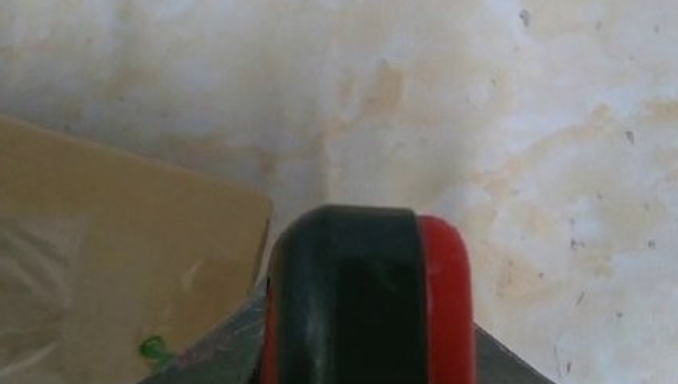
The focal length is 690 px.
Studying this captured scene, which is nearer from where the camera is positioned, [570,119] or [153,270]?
[153,270]

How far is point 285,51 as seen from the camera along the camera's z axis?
270 mm

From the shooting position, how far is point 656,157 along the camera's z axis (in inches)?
8.88

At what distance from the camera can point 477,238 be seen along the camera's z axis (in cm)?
24.1

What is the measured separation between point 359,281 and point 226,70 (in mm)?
213

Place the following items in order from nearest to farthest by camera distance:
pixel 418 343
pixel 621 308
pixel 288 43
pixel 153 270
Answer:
pixel 418 343, pixel 153 270, pixel 621 308, pixel 288 43

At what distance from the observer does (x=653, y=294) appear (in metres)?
0.221

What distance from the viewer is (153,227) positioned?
0.199 m

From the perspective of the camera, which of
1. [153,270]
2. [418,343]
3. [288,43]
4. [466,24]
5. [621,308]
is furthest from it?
[288,43]

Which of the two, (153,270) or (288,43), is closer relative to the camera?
(153,270)

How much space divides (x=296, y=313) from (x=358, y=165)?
18.0 cm

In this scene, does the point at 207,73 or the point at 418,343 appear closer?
the point at 418,343

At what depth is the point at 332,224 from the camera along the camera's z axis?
0.276 ft

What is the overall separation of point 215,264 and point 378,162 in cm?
7.6

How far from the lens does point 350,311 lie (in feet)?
0.251

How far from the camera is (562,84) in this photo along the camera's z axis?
237 mm

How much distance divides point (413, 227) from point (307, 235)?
1.3cm

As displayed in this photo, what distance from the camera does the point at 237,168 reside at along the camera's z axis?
0.271m

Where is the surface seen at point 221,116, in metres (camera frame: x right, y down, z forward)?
(-0.046, -0.030, 0.275)

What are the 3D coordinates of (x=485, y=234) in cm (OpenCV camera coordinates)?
(5.2, 1.5, 24.0)

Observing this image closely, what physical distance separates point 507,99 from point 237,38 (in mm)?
110

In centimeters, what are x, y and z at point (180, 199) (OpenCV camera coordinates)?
(-4.6, 0.2, 20.4)
